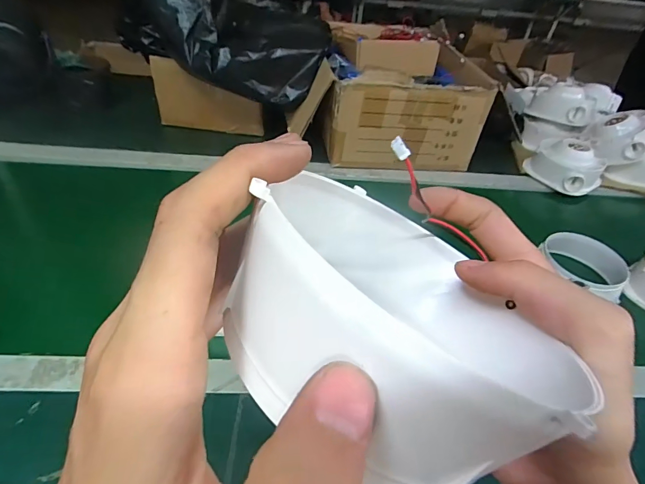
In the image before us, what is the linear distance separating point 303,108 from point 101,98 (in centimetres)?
47.9

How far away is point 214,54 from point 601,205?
2.691 feet

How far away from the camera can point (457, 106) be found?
69.1 centimetres

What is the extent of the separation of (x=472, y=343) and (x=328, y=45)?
0.673 meters

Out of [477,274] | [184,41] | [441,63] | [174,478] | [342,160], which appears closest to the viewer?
[174,478]

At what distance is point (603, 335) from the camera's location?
13.3cm

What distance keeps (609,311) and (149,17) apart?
75.3 cm

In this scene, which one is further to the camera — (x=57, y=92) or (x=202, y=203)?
(x=57, y=92)

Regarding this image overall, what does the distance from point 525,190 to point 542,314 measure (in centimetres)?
71.5

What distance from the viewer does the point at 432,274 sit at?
20.1 cm

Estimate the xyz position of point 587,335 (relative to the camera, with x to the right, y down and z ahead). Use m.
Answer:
(0.094, 0.033, 0.136)

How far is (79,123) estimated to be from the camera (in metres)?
0.834

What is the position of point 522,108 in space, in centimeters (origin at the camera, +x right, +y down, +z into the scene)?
(47.1, -31.5, 90.4)

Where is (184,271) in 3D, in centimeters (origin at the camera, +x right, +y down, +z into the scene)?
(-3.4, 0.7, 9.4)

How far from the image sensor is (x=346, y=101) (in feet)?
2.180

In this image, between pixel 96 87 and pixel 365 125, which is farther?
pixel 96 87

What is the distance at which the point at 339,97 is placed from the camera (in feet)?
2.172

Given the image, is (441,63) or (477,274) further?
(441,63)

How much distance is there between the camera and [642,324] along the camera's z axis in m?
0.581

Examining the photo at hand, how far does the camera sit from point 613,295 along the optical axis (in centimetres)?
54.7

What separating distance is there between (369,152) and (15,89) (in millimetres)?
705

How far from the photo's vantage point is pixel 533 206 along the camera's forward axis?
0.796 m

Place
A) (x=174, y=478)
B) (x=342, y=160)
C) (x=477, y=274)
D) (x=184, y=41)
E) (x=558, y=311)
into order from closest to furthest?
(x=174, y=478), (x=558, y=311), (x=477, y=274), (x=184, y=41), (x=342, y=160)
